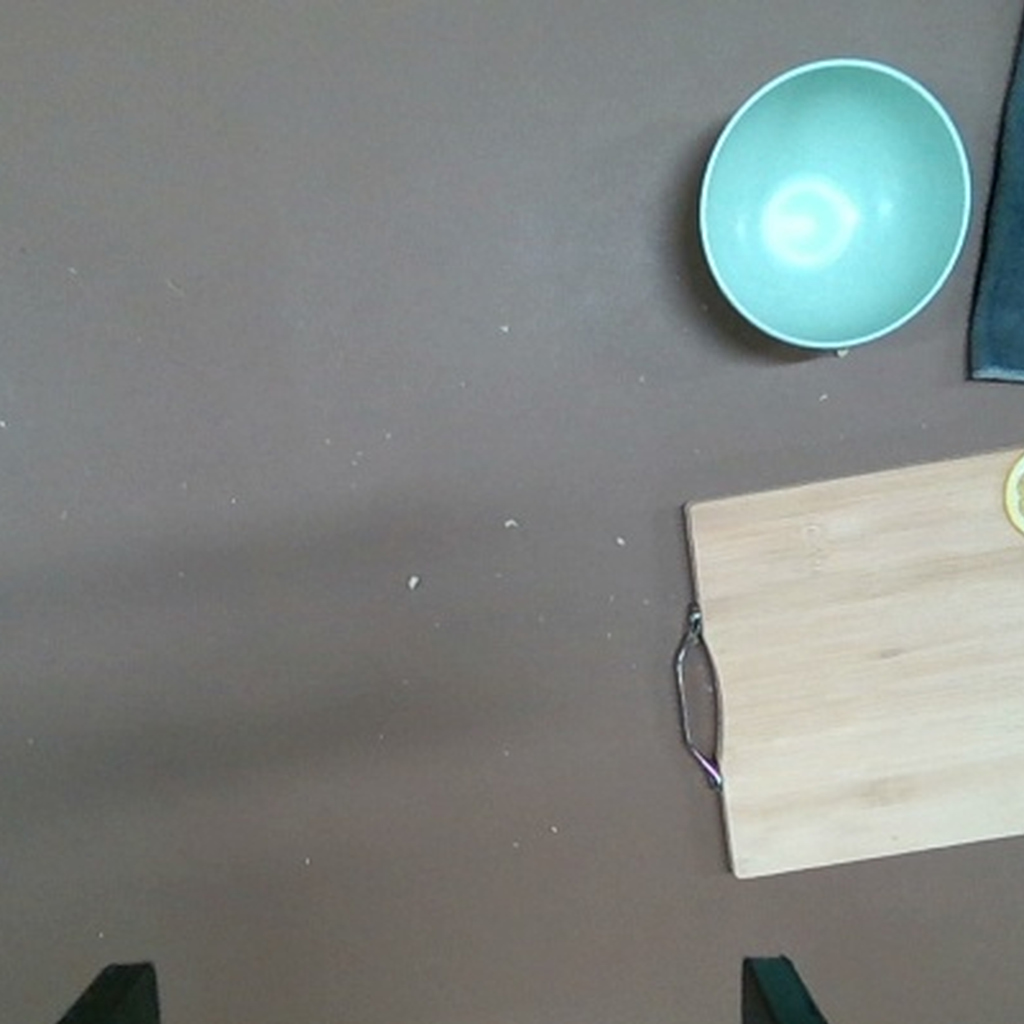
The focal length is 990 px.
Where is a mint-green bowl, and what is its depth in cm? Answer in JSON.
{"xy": [838, 185], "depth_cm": 51.9}
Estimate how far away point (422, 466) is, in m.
0.564
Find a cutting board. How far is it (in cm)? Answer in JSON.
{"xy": [912, 657], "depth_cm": 57.9}
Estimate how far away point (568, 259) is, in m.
0.539
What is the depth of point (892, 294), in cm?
51.0
